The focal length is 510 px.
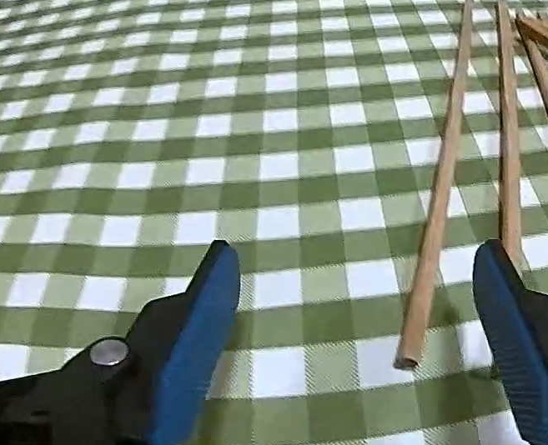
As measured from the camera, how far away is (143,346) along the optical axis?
0.09 m

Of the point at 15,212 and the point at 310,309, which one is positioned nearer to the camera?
the point at 310,309

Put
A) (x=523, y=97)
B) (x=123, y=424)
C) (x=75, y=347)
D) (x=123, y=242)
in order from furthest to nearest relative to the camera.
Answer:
(x=523, y=97), (x=123, y=242), (x=75, y=347), (x=123, y=424)

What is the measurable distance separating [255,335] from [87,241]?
0.239 feet

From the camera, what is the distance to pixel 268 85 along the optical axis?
23.3 cm

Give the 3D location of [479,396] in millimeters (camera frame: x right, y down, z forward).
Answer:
(52, 49, 125)

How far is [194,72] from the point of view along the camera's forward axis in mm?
247

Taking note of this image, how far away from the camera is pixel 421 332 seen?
0.451 ft

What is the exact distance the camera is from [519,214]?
0.16 m

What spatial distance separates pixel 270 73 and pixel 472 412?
178mm

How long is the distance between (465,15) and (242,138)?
15.4cm

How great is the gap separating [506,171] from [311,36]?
0.14m

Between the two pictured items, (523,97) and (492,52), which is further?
(492,52)

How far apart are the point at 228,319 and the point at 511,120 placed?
0.474ft

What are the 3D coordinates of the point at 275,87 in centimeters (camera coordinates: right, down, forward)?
(0.0, -6.1, 23.0)

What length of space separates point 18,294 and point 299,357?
0.323ft

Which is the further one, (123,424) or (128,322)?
(128,322)

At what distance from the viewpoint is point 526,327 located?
8.3 cm

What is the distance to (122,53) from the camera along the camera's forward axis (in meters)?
0.27

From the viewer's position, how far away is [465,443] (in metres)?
0.12

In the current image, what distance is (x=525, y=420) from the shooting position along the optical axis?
76mm

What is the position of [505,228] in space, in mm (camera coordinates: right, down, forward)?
(75, 4, 156)

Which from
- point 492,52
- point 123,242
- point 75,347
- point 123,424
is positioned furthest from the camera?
point 492,52
